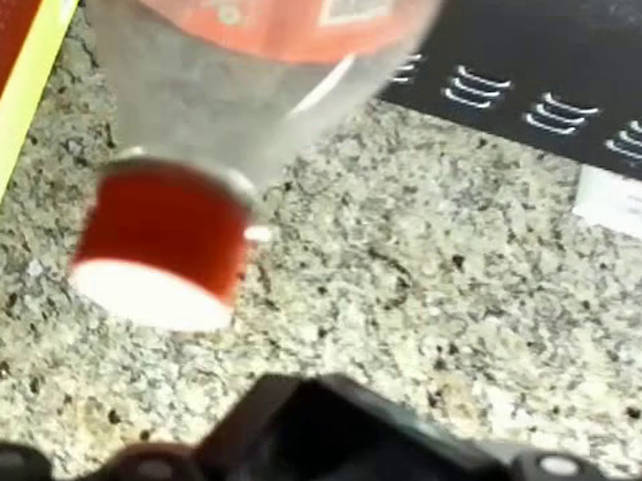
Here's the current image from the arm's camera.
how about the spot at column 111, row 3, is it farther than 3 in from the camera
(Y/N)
Y.
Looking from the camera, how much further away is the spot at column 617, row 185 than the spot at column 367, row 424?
~19.2 in.
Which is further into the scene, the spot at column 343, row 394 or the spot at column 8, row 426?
The spot at column 8, row 426.
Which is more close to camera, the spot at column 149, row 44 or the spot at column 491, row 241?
The spot at column 149, row 44.
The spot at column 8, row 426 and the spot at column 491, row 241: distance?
~11.7 in.
